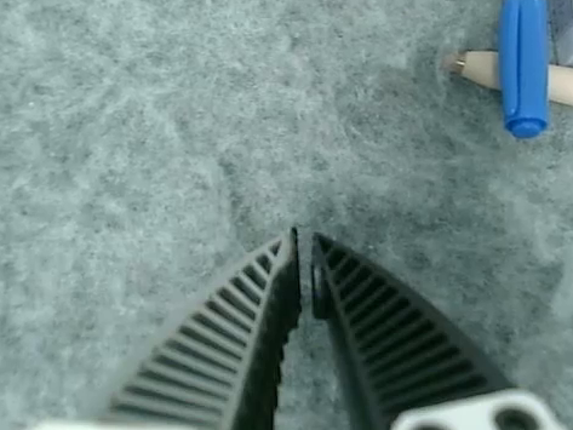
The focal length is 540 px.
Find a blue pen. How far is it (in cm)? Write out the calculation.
Position in the image: (525, 7)
Edge pixels: (502, 15), (546, 15)
Span in pixels = 546 - 502 = 44 px
Real span ≈ 1.3 cm
Distance from the camera = focal length · real span / span in pixels = 540 · 1.3 / 44 = 16.0 cm
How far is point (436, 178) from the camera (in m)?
0.17
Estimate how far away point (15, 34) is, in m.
0.18
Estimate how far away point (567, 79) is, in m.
0.16
